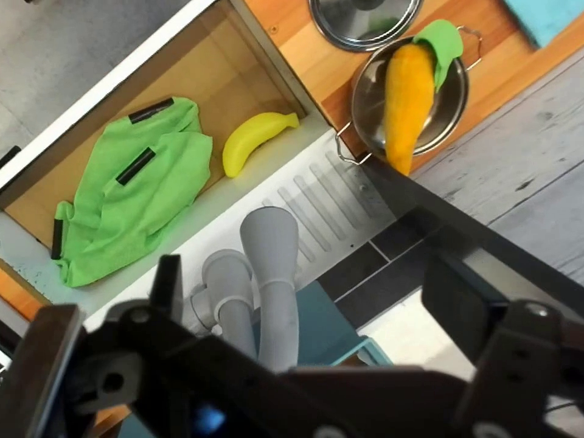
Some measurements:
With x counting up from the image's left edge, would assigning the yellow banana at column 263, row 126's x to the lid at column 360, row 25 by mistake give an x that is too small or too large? too small
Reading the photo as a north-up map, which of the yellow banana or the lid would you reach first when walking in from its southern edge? the yellow banana
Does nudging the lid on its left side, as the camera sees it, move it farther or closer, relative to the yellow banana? farther
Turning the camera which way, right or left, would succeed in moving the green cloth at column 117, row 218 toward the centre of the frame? left
